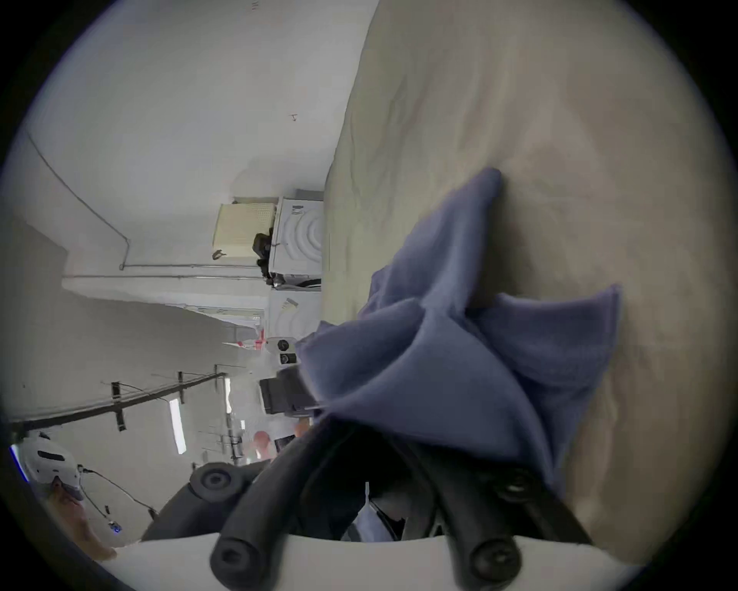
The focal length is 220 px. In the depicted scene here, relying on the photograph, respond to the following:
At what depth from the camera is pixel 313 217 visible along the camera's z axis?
1370 millimetres

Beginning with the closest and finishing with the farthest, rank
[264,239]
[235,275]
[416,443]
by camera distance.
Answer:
[416,443] → [264,239] → [235,275]

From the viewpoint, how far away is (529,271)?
0.066m

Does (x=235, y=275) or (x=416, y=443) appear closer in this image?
(x=416, y=443)

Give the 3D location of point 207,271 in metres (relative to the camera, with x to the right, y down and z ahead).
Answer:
(-1.701, -0.258, 1.889)

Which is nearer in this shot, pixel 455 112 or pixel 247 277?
pixel 455 112

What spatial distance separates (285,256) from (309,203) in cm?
43.4

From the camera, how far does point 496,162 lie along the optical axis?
0.076 meters

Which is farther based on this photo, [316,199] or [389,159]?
[316,199]

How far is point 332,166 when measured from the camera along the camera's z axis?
109.7cm

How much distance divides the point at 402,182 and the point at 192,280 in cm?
254.2

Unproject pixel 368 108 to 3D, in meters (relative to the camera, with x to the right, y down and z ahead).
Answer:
(0.000, -0.328, 0.292)

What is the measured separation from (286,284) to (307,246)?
0.267 metres

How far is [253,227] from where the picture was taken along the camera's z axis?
1378mm

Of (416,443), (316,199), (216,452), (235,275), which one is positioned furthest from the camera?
(216,452)

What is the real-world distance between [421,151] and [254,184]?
1.612 m

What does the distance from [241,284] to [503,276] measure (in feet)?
7.715

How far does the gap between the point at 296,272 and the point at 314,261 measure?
12.8cm

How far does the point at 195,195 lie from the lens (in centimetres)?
125.4

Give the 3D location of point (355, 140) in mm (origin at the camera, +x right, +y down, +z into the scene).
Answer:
(-29, -336, 397)

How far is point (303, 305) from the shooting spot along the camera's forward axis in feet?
4.005

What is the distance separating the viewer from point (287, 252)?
1.261m

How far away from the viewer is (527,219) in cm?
6.6
